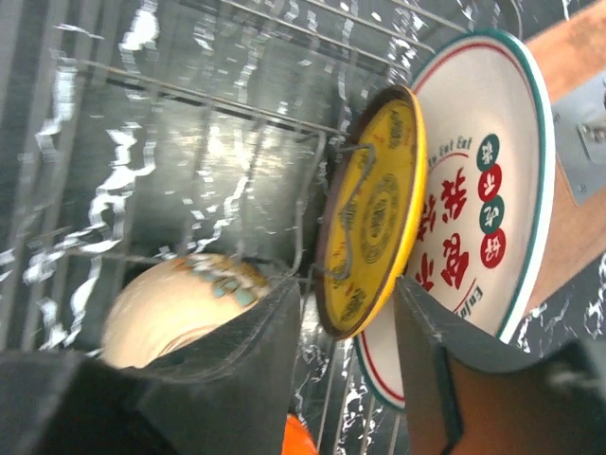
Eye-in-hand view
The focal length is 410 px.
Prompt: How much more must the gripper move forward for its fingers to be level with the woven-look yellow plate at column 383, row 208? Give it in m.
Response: 0.084 m

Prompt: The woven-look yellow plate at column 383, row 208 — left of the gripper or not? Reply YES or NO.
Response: NO

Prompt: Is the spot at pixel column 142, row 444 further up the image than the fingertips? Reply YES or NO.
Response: NO

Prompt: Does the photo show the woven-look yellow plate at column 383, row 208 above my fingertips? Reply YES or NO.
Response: YES

